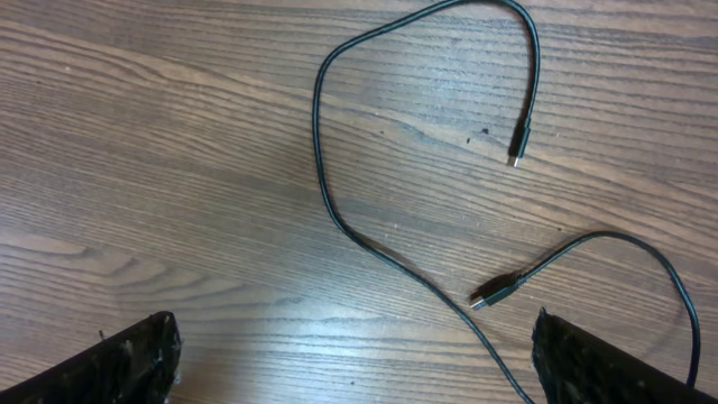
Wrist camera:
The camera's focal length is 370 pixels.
To center on the small plug near (497, 290), the arm must translate right.
The axial distance from the jaws to the small plug near (497, 290) is 16.2 cm.
